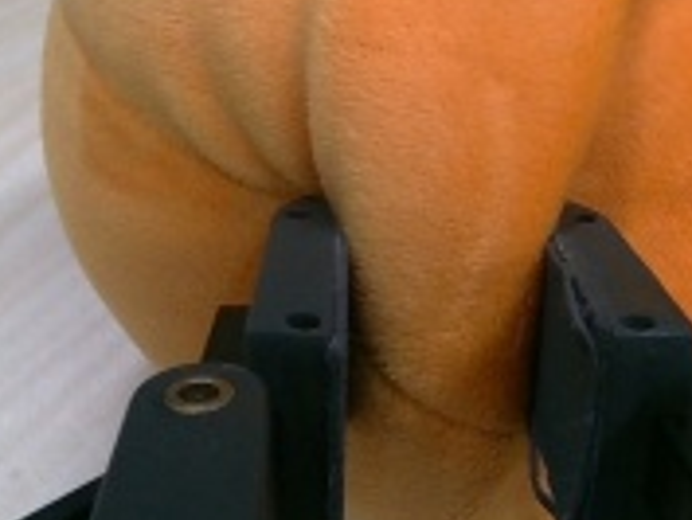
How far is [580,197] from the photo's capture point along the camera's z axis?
0.10m

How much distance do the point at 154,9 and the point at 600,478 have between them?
6.6 centimetres

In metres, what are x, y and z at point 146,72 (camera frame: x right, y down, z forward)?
(-0.022, -0.021, 0.095)

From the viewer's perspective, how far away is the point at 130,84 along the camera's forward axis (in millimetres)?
98

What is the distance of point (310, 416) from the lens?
77mm

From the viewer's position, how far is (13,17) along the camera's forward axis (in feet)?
0.83

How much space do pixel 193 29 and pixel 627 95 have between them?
0.186ft

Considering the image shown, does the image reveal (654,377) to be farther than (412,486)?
No

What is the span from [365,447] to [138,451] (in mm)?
40

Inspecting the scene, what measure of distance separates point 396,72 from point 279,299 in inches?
1.01

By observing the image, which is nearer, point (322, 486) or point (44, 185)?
point (322, 486)

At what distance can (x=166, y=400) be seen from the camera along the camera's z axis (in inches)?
2.77

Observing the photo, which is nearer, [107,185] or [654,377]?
[654,377]

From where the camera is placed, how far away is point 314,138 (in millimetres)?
90

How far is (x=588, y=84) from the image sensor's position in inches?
3.60

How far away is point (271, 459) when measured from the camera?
0.07m

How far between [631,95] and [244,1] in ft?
0.17

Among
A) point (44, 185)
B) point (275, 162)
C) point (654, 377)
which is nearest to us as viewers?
point (654, 377)

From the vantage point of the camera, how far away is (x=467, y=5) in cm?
8.5

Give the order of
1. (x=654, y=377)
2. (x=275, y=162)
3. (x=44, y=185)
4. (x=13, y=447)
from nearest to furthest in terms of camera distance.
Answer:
(x=654, y=377) → (x=275, y=162) → (x=13, y=447) → (x=44, y=185)

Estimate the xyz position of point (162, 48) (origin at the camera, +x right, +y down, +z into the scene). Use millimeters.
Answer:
(-20, -23, 93)

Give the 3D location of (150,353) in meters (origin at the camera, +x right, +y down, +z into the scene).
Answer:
(-0.032, 0.015, 0.141)

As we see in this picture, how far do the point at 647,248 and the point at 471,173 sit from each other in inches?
1.14
